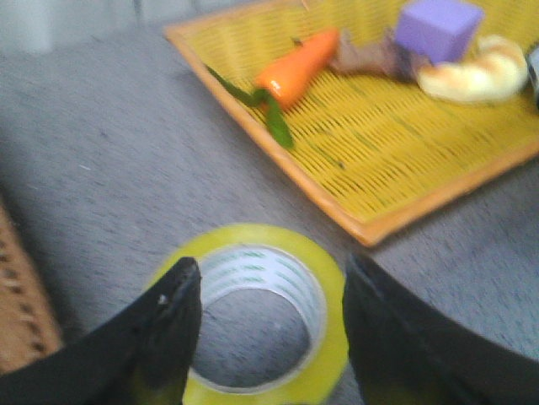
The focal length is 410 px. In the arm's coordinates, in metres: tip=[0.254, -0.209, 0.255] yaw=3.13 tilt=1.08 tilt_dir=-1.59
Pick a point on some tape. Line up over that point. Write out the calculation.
Tape: at (260, 317)
Going straight down, the gripper lands at: (259, 402)
Error right in the picture ≈ 0.001 m
Error up in the picture ≈ 0.060 m
Picture right, in the arm's axes = (cos(yaw), sin(yaw)) = (cos(3.13), sin(3.13)) = (-1.000, 0.012)
Picture up, in the arm's axes = (-sin(yaw), cos(yaw)) = (-0.012, -1.000)
Move = error right × picture right + error up × picture up = 0.001 × (-1.000, 0.012) + 0.060 × (-0.012, -1.000) = (-0.002, -0.060) m
New position = tip + move = (0.254, -0.209) + (-0.002, -0.060) = (0.252, -0.269) m
Distance to move = √((-0.002)² + (-0.060)²) = 0.060 m
Lined up before the move (within 0.02 m)? 0.060 ≥ 0.02, so no
